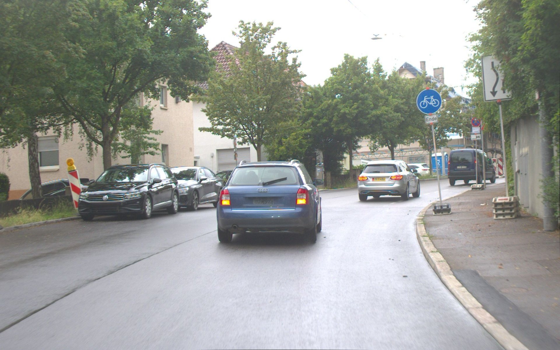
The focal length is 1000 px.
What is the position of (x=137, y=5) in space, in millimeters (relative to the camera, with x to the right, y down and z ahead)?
(-4652, -5469, 33054)

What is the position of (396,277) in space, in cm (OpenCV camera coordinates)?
(147, 130, 1236)

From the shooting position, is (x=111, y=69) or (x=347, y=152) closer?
(x=111, y=69)

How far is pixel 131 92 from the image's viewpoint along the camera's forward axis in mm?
33969

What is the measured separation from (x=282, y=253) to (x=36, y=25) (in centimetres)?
1223

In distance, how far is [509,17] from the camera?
18.5 metres

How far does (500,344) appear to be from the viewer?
791 cm

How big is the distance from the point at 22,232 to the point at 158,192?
6.06 metres

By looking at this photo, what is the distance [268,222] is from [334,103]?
137 feet

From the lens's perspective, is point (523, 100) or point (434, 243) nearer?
point (434, 243)

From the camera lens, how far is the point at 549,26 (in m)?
14.9

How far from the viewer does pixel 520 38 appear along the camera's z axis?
15.8 metres

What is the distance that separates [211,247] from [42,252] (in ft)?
8.97

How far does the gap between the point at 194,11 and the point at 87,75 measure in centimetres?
515

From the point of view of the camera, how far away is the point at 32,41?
23.9 meters

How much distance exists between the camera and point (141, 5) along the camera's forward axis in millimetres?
32161

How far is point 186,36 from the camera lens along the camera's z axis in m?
32.0

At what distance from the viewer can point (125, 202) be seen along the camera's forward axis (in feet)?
83.4

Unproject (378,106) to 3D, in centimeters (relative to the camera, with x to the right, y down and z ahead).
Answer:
(576, -375, 5757)

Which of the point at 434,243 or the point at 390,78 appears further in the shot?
the point at 390,78

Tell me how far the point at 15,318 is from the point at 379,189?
26.7 metres

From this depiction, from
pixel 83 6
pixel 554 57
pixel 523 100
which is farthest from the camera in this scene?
pixel 83 6

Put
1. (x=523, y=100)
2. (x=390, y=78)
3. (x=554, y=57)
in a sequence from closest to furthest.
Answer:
(x=554, y=57)
(x=523, y=100)
(x=390, y=78)
